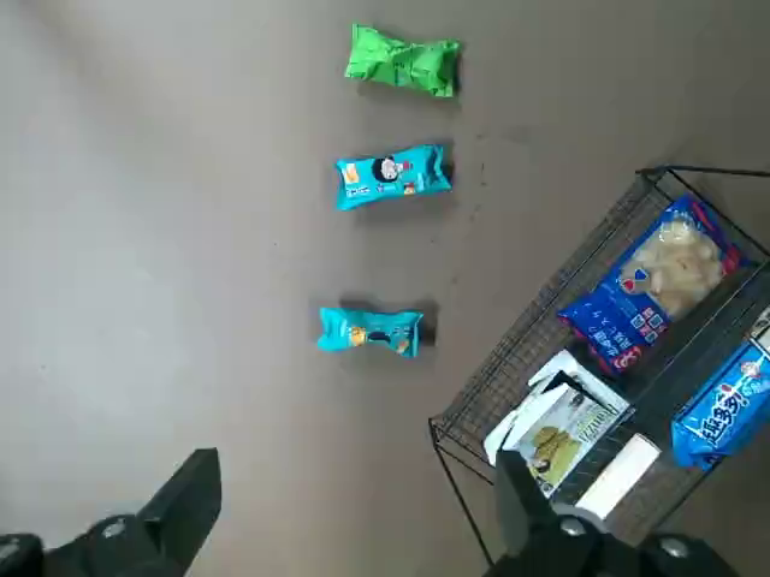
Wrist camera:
Would the gripper still be short of the teal chip bag near (345,327) after advancing 50 centimetres in the direction it points? No
For the next grasp on the teal chip bag near (345,327), shift left or shift right? Left
